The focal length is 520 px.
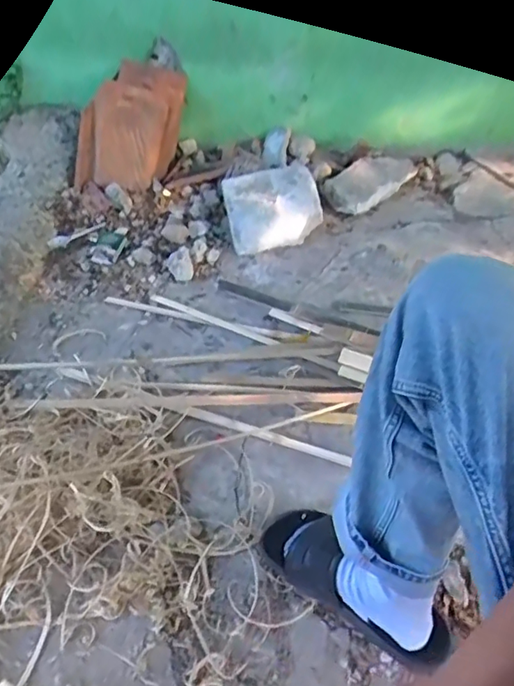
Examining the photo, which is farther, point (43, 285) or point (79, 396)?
point (43, 285)

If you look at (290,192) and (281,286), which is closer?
(281,286)

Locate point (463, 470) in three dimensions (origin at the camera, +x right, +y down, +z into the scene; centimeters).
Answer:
(16.4, 10.1, 41.6)

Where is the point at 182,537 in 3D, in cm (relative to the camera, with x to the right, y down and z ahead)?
(-11.5, 29.9, 80.6)

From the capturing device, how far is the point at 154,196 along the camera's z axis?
1448 mm

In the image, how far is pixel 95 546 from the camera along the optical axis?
2.669 ft

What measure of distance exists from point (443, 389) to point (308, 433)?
1.712 feet

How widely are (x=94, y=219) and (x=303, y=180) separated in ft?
1.865

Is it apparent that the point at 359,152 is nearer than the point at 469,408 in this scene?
No

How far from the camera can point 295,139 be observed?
154.1cm

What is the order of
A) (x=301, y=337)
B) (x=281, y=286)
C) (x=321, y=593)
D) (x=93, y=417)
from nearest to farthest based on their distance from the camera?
(x=321, y=593)
(x=93, y=417)
(x=301, y=337)
(x=281, y=286)

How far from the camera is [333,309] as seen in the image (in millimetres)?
1120

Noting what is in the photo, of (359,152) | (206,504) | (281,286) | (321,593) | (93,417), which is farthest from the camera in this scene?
(359,152)

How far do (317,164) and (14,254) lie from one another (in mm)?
864

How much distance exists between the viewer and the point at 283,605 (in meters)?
0.750

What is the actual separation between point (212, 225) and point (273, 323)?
1.310 ft

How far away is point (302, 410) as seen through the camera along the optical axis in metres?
0.956

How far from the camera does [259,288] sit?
1.246 meters

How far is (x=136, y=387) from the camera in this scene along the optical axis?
39.59 inches

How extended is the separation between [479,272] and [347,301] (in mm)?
695

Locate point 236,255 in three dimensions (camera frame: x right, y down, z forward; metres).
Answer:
(-0.052, -0.220, 1.321)

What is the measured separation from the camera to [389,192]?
1.469m

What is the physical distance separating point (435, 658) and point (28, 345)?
3.111ft
